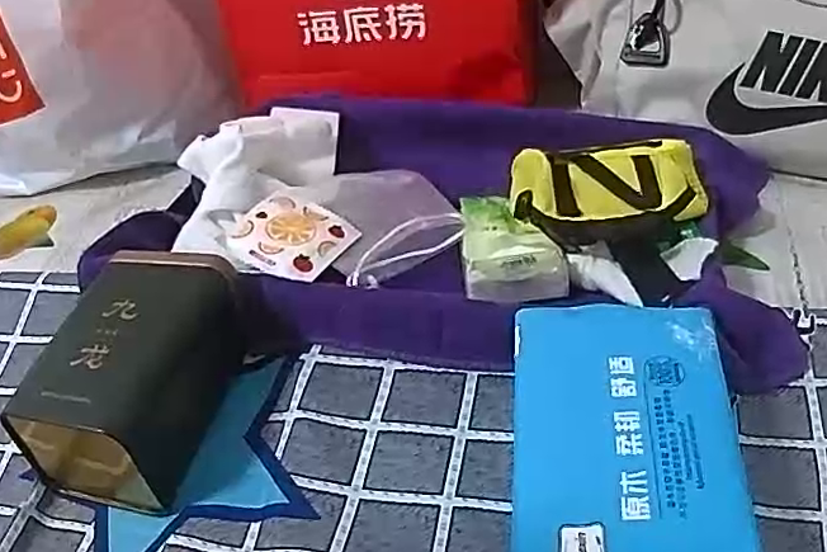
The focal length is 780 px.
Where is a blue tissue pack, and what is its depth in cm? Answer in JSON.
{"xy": [634, 533], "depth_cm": 25.6}
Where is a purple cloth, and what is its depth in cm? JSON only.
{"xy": [416, 316], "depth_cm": 38.4}
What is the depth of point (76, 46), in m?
0.46
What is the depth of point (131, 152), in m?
0.54
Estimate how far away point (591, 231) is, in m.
0.41
